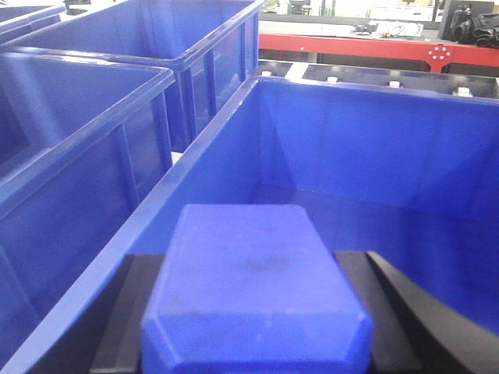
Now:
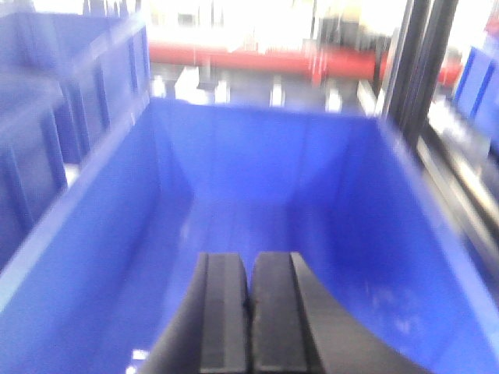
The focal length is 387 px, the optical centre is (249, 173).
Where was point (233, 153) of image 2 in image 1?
[344, 145]
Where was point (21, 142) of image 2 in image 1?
[133, 121]
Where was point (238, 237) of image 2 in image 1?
[344, 239]
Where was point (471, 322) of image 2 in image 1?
out of view
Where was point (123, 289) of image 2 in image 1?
hidden
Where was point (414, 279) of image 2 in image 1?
out of view
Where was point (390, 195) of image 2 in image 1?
out of view
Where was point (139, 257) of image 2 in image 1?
hidden
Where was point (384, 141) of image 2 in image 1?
out of view
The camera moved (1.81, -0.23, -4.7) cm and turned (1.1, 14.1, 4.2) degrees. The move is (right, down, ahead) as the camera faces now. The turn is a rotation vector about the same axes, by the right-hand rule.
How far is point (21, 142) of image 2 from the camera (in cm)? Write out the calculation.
Same point in image 1: (133, 121)
Lens distortion: small
Corrected for the turn = (133, 121) rotated by (-1.1, -14.1, -4.2) degrees = (15, 136)
Parallax in x = 15 − 21 = -6 px, too small to triangulate
Estimated depth ≈ 48.2 cm
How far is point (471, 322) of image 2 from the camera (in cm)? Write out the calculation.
Same point in image 1: out of view, so can't triangulate
Estimated depth ≈ 28.5 cm
